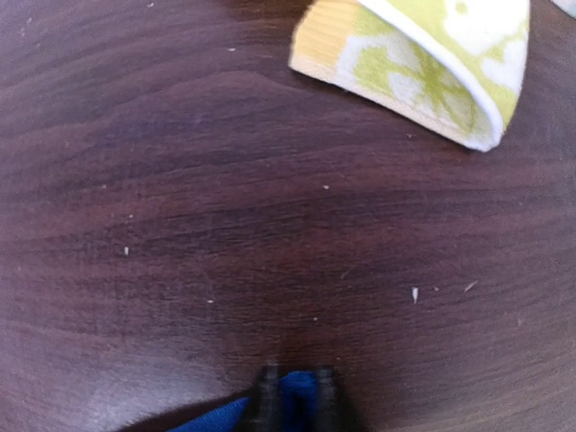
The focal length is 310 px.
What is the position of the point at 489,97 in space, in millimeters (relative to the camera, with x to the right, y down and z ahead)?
(72, -42, 90)

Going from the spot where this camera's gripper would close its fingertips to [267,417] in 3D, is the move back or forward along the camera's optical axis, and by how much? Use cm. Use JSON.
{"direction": "back", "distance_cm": 3.0}

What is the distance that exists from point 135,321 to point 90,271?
2.8 centimetres

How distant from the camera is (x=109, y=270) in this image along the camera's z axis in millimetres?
101

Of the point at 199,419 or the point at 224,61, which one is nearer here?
the point at 199,419

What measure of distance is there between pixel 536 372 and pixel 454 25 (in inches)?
5.96

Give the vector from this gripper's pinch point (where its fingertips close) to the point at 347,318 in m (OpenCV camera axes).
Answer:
(0.017, -0.019, 0.007)

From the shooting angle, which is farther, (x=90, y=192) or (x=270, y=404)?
(x=90, y=192)

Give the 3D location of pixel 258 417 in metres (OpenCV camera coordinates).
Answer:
(-0.008, 0.048, 0.061)

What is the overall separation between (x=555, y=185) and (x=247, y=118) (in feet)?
0.46

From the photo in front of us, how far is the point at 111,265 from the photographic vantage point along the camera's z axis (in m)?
0.10

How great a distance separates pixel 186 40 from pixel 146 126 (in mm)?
44

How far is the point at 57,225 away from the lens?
0.10 meters

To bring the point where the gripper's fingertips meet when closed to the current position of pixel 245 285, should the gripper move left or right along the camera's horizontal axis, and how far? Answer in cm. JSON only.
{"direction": "left", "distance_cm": 1.8}

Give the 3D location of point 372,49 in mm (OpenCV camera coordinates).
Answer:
(30, -61, 100)

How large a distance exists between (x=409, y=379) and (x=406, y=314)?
1.00 inches

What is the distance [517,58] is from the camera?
93mm

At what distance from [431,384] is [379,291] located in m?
0.04

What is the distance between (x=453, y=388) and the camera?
0.09 m

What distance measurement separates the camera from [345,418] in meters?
0.06

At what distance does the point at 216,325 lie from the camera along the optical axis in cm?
9.9

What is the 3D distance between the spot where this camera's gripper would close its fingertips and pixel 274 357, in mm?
11

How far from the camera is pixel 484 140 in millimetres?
99

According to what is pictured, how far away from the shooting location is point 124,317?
0.324 feet

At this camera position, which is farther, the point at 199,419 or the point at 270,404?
the point at 199,419
